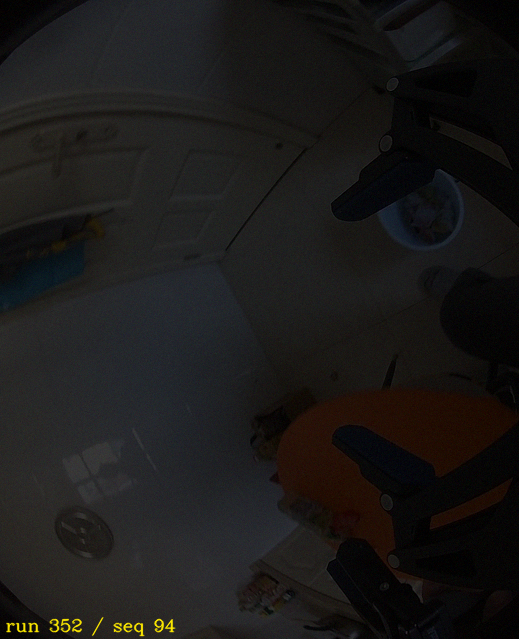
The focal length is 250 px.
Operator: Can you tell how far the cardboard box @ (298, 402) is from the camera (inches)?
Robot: 49.4 inches
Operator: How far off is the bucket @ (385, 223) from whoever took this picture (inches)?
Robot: 22.9 inches
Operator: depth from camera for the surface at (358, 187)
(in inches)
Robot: 3.2 inches
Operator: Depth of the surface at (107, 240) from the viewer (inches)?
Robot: 32.8 inches
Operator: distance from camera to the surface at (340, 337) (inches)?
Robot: 43.8 inches
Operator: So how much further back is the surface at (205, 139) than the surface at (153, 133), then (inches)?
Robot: 5.0 inches
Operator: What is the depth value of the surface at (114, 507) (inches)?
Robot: 29.3 inches
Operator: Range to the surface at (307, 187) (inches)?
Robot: 38.8 inches
